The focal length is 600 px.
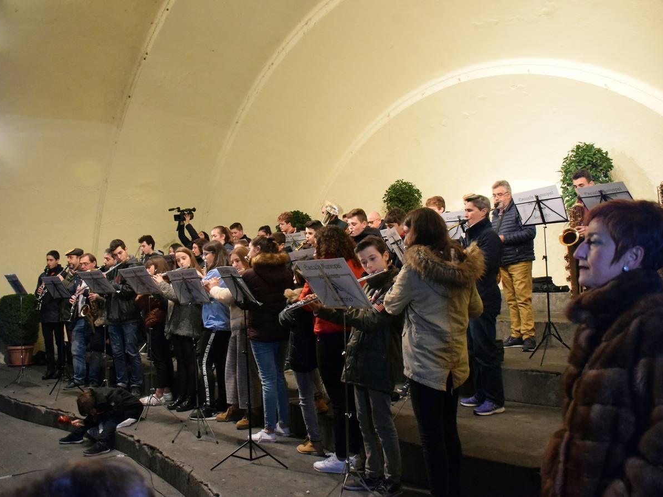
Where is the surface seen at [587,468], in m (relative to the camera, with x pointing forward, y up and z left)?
(1.82, -0.66, -0.77)

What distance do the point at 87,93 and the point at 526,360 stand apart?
932cm

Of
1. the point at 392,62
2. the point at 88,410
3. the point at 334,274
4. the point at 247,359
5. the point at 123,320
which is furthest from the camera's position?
the point at 392,62

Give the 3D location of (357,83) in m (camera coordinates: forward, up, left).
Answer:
(11.86, 3.24, -0.52)

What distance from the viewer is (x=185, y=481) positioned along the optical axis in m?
4.71

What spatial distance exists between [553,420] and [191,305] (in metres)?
3.60

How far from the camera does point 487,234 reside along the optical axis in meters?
5.02

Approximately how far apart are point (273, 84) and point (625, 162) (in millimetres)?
6689

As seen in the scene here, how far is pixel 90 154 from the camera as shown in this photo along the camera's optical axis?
38.4 feet

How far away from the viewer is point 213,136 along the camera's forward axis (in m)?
12.6

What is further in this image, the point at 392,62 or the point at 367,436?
the point at 392,62

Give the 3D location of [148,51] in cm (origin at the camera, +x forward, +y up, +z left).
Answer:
(1089, 357, 332)

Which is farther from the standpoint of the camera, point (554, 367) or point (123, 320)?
point (123, 320)

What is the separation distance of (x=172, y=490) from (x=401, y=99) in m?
8.82

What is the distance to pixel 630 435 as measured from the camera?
1766 millimetres

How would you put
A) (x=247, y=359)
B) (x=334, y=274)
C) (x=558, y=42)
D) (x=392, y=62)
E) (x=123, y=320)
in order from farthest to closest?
(x=392, y=62) → (x=558, y=42) → (x=123, y=320) → (x=247, y=359) → (x=334, y=274)

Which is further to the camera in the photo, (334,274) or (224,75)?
(224,75)

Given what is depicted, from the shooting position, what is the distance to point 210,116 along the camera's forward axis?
484 inches

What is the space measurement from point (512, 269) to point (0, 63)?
9.07 m

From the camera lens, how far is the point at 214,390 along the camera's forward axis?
21.0 feet

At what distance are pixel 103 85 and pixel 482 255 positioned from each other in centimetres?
967

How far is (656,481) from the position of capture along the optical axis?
166 cm

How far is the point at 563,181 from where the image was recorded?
8.97 m
